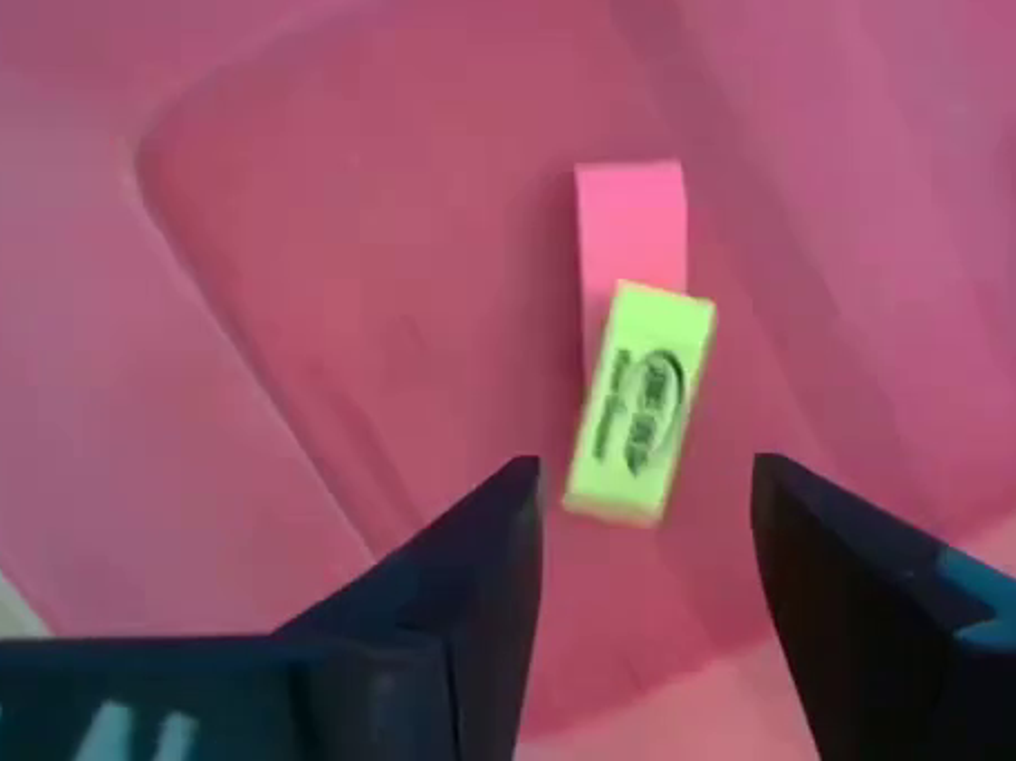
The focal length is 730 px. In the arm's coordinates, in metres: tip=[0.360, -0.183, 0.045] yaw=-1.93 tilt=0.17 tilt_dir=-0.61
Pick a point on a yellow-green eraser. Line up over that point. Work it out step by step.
Yellow-green eraser: at (641, 405)
Where the gripper would land: (632, 424)
Error right in the picture ~ 0.002 m
Error up in the picture ~ 0.004 m
Picture right, in the arm's axes = (cos(yaw), sin(yaw)) = (cos(-1.93), sin(-1.93)) = (-0.352, -0.936)
Picture up, in the arm's axes = (-sin(yaw), cos(yaw)) = (0.936, -0.352)
Move = error right * picture right + error up * picture up = 0.002 * (-0.352, -0.936) + 0.004 * (0.936, -0.352) = (0.003, -0.003) m
New position = tip + move = (0.360, -0.183) + (0.003, -0.003) = (0.363, -0.186) m
Distance to move = sqrt(0.003**2 + (-0.003)**2) = 0.004 m
Lined up before the move (within 0.02 m)? 0.004 < 0.02, so yes
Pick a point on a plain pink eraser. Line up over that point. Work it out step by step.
Plain pink eraser: at (630, 224)
Where the gripper would land: (632, 424)
Error right in the picture ~ 0.000 m
Error up in the picture ~ 0.037 m
Picture right, in the arm's axes = (cos(yaw), sin(yaw)) = (cos(-1.93), sin(-1.93)) = (-0.352, -0.936)
Picture up, in the arm's axes = (-sin(yaw), cos(yaw)) = (0.936, -0.352)
Move = error right * picture right + error up * picture up = 0.000 * (-0.352, -0.936) + 0.037 * (0.936, -0.352) = (0.035, -0.013) m
New position = tip + move = (0.360, -0.183) + (0.035, -0.013) = (0.395, -0.196) m
Distance to move = sqrt(0.035**2 + (-0.013)**2) = 0.037 m
Lined up before the move (within 0.02 m)? 0.037 >= 0.02, so no
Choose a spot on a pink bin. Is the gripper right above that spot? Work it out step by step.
Pink bin: at (307, 293)
Where the gripper would land: (632, 424)
Error right in the picture ~ -0.068 m
Error up in the picture ~ 0.024 m
Picture right, in the arm's axes = (cos(yaw), sin(yaw)) = (cos(-1.93), sin(-1.93)) = (-0.352, -0.936)
Picture up, in the arm's axes = (-sin(yaw), cos(yaw)) = (0.936, -0.352)
Move = error right * picture right + error up * picture up = -0.068 * (-0.352, -0.936) + 0.024 * (0.936, -0.352) = (0.046, 0.055) m
New position = tip + move = (0.360, -0.183) + (0.046, 0.055) = (0.406, -0.128) m
Distance to move = sqrt(0.046**2 + 0.055**2) = 0.072 m
Lined up (within 0.02 m)? 0.072 >= 0.02, so no
